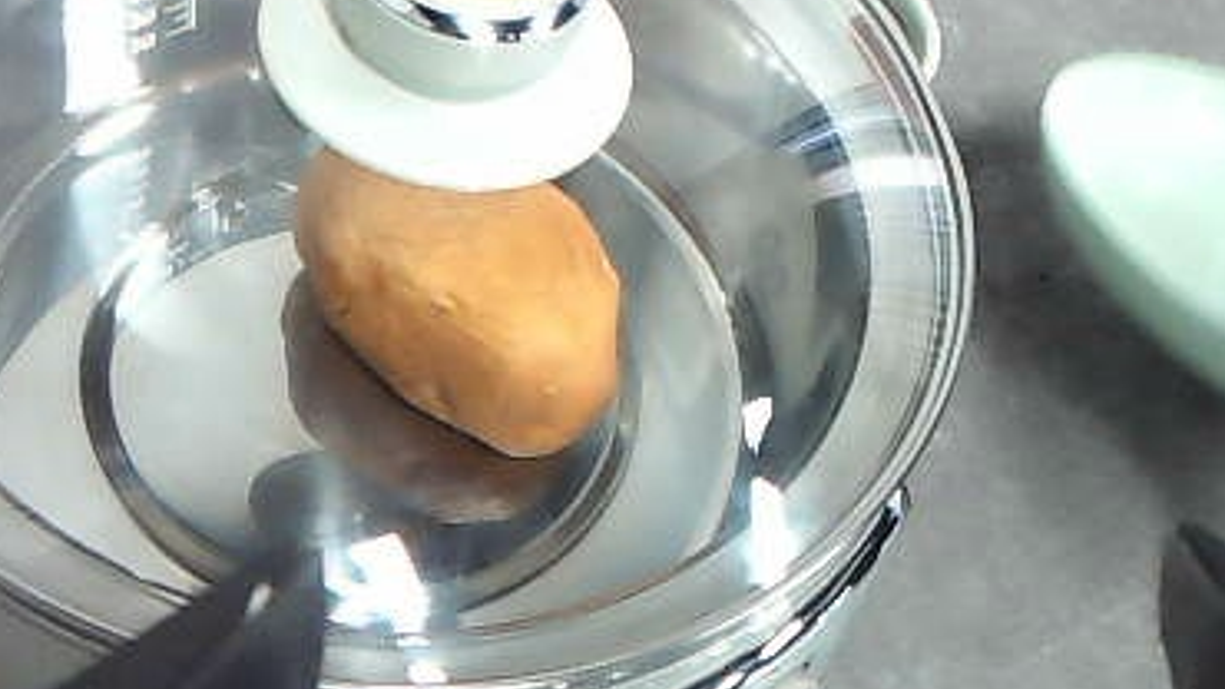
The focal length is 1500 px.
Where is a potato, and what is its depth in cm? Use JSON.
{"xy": [475, 303], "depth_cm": 34.0}
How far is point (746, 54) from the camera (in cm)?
39.4
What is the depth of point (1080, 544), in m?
0.476
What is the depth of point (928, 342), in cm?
32.8
